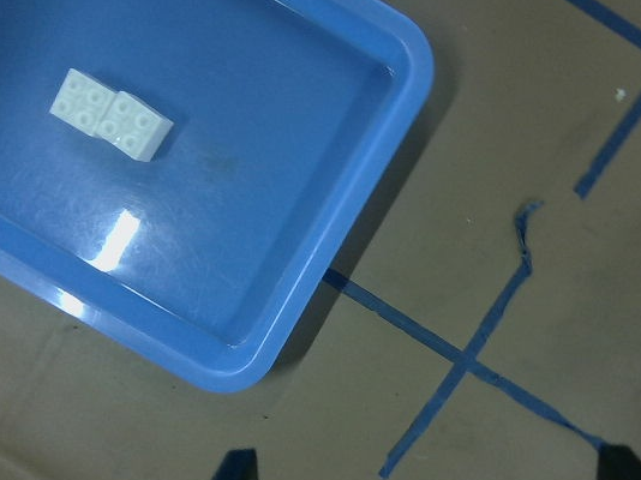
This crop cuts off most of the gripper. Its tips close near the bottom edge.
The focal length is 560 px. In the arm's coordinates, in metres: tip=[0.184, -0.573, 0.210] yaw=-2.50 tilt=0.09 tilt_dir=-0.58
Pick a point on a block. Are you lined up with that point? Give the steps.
Block: at (83, 101)
Spot straight below the gripper: (412, 334)
Gap right in the image ≈ -0.205 m
Gap up in the image ≈ 0.156 m
Image right, in the arm's axes = (cos(yaw), sin(yaw)) = (cos(-2.50), sin(-2.50)) = (-0.801, -0.598)
Image up, in the arm's axes = (-sin(yaw), cos(yaw)) = (0.598, -0.801)
Move = gap right × image right + gap up × image up = -0.205 × (-0.801, -0.598) + 0.156 × (0.598, -0.801) = (0.257, -0.002) m
New position = tip + move = (0.184, -0.573) + (0.257, -0.002) = (0.441, -0.575) m
Distance to move = √(0.257² + (-0.002)²) = 0.257 m
Lined up (within 0.02 m)? 0.257 ≥ 0.02, so no
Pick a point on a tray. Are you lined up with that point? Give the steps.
Tray: at (291, 81)
Spot straight below the gripper: (412, 334)
Gap right in the image ≈ -0.076 m
Gap up in the image ≈ 0.170 m
Image right, in the arm's axes = (cos(yaw), sin(yaw)) = (cos(-2.50), sin(-2.50)) = (-0.801, -0.598)
Image up, in the arm's axes = (-sin(yaw), cos(yaw)) = (0.598, -0.801)
Move = gap right × image right + gap up × image up = -0.076 × (-0.801, -0.598) + 0.170 × (0.598, -0.801) = (0.163, -0.091) m
New position = tip + move = (0.184, -0.573) + (0.163, -0.091) = (0.347, -0.664) m
Distance to move = √(0.163² + (-0.091)²) = 0.187 m
Lined up (within 0.02 m)? 0.187 ≥ 0.02, so no
